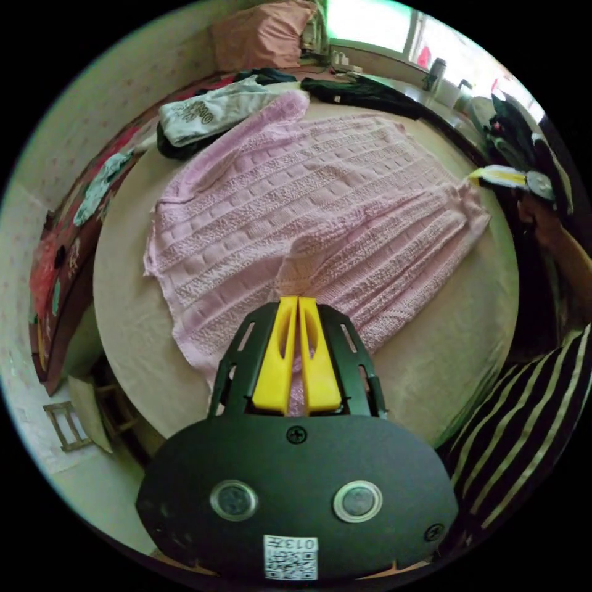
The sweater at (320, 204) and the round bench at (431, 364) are 0.246 metres apart.
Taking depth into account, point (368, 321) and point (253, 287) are 0.124 metres apart.
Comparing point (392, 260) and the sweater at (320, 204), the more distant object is the sweater at (320, 204).
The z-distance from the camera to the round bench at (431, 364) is 0.173 metres.
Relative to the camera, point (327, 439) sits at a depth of 0.044 metres.
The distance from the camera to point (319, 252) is 0.157 metres.
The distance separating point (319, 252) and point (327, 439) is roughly 0.145 metres.
